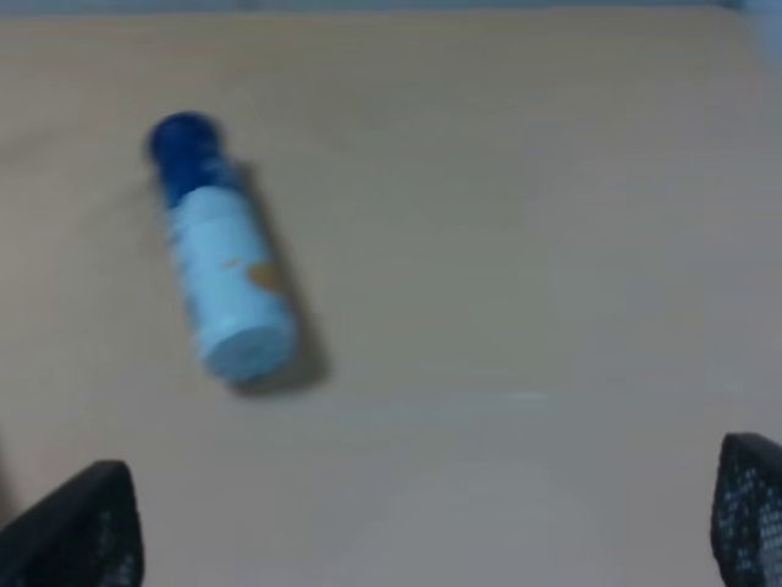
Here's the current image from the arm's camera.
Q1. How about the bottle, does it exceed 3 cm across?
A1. yep

